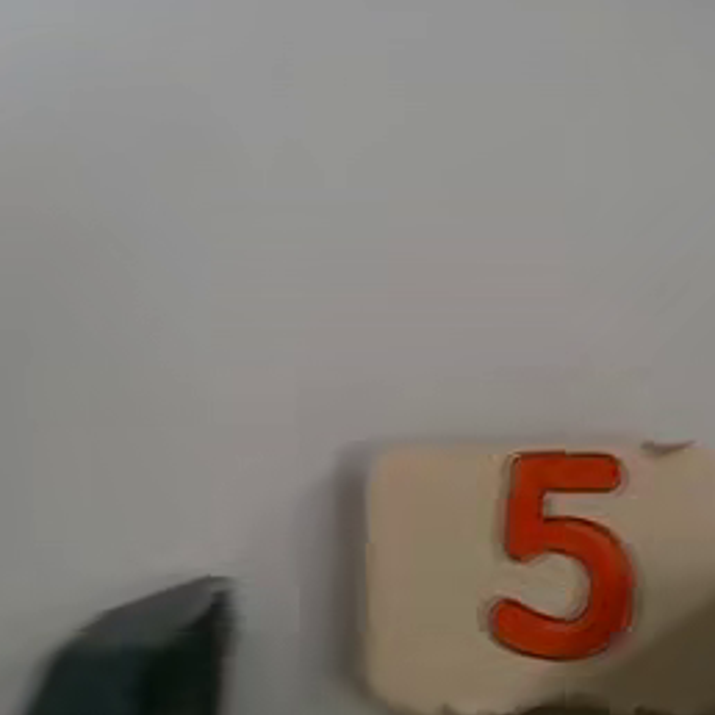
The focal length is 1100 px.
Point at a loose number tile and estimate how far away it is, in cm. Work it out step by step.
Location: (552, 577)
Edge pixels: (551, 448), (554, 703)
Apparent size = sqrt((554 - 551)^2 + (703 - 448)^2) = 255 px
Actual size ≈ 2.5 cm
Distance from the camera = focal length * actual size / apparent size = 1100 * 2.5 / 255 = 10.8 cm
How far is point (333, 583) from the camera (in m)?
0.10
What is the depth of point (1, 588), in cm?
10.4
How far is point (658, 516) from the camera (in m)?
0.10
